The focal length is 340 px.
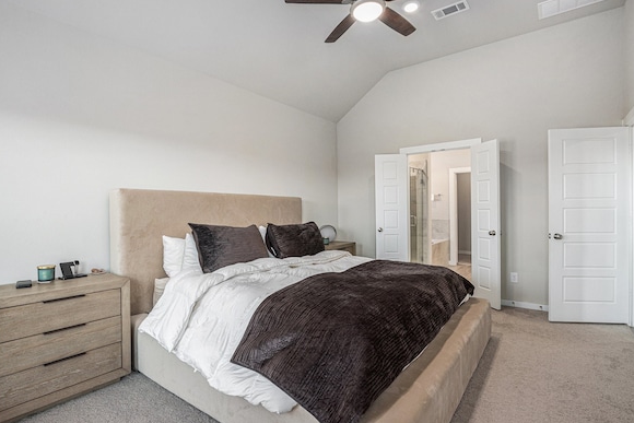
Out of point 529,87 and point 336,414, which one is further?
point 529,87

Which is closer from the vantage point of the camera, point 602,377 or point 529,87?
point 602,377

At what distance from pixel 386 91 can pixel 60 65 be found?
4.09 metres

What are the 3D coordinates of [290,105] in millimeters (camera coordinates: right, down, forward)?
(-381, -1490, 4720)

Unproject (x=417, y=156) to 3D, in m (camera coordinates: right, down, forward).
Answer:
(1.72, -0.95, 5.89)

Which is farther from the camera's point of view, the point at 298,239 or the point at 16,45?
the point at 298,239

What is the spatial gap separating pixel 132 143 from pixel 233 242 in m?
1.25

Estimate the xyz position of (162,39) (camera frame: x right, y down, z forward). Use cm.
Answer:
(-139, -154, 297)

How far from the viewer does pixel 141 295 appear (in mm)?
2799

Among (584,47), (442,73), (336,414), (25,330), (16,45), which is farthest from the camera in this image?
(442,73)

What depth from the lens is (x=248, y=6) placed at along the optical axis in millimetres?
3054

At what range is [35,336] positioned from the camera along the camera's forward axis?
1.98 meters

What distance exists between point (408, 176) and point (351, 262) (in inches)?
89.6

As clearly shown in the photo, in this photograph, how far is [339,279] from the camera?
2.37 meters

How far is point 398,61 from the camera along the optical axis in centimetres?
478

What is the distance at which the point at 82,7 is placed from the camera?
246cm

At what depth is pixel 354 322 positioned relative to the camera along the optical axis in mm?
1609

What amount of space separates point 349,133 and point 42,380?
15.7ft

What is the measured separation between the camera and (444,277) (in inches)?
107

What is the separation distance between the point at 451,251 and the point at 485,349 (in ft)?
15.3

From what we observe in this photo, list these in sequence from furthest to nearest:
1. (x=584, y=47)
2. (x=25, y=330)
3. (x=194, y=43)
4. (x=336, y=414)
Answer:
(x=584, y=47) → (x=194, y=43) → (x=25, y=330) → (x=336, y=414)

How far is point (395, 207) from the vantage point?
4931 mm

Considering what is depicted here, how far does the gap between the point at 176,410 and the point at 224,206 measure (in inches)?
77.9
